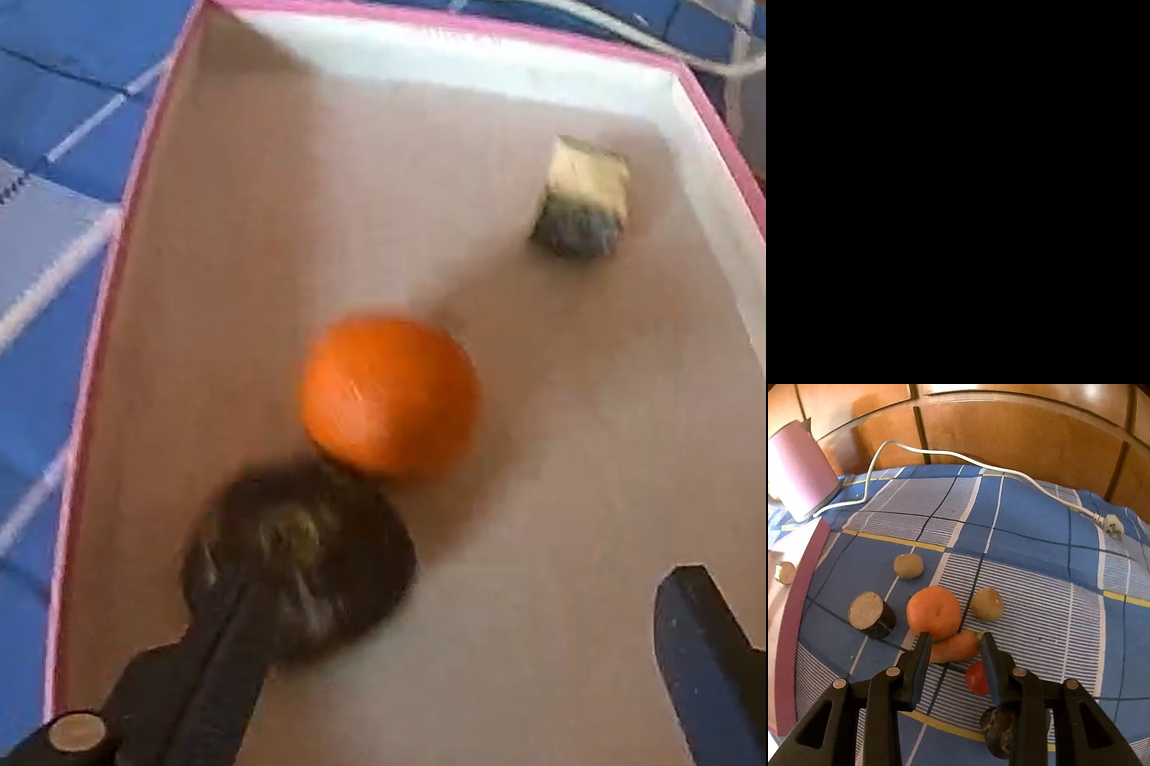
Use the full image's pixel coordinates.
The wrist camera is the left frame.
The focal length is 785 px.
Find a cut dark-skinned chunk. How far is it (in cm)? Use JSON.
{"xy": [580, 196], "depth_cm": 21.6}
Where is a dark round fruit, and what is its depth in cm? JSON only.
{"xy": [300, 560], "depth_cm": 13.9}
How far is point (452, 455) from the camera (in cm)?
16.2
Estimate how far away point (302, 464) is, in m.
0.152
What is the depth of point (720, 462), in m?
0.203
